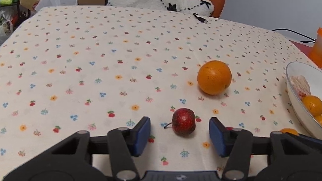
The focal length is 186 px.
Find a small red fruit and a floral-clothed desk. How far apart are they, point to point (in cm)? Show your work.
Small red fruit: pixel (184, 122), depth: about 16.1 cm
Floral-clothed desk: pixel (83, 61), depth: about 21.9 cm
Gap in the image plane: about 14.5 cm
Depth gap = 21.9 - 16.1 = 5.8 cm
Straight-line distance = sqrt(gap in the image plane^2 + depth gap^2) = sqrt(14.5^2 + 5.8^2) = 15.6 cm
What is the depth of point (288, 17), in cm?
102.7
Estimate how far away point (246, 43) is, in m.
0.400
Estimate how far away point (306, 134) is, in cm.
21.1
